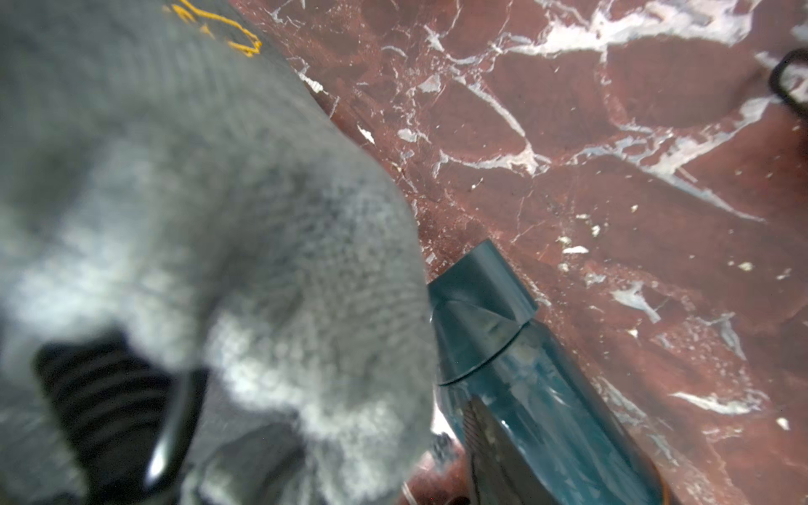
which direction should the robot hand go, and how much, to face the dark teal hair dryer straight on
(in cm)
6 to the right, then 3 down

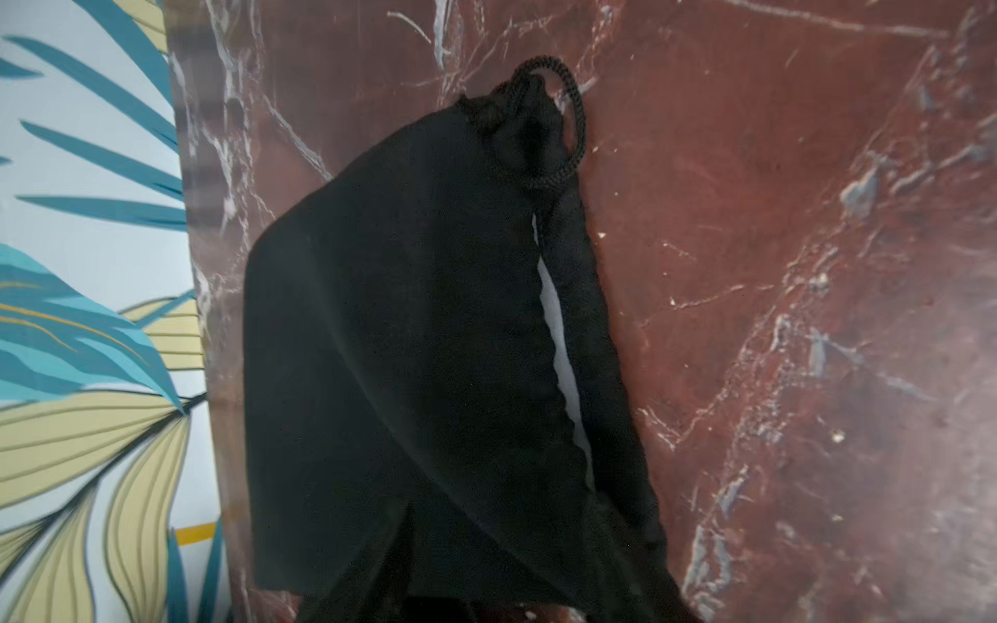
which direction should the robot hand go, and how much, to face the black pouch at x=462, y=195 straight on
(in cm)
1 to the left, then 6 up

